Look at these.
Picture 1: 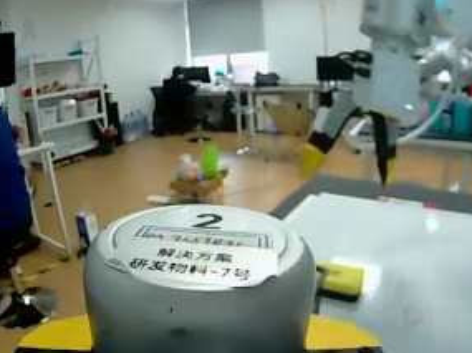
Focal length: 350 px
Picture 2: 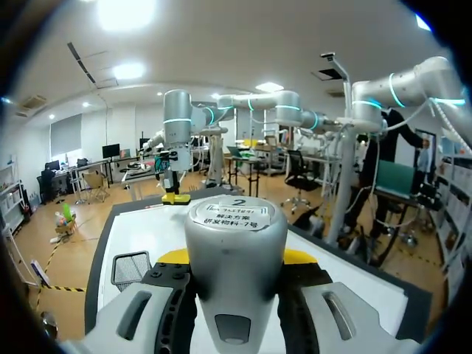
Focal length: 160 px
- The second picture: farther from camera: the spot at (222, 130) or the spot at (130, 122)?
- The spot at (130, 122).
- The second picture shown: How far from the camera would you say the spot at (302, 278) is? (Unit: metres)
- 0.06 m.
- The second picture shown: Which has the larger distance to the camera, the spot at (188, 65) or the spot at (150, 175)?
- The spot at (188, 65).
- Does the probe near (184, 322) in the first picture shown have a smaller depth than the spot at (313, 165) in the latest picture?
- Yes.
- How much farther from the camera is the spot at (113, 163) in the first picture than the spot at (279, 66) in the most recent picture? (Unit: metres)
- 1.80 m.
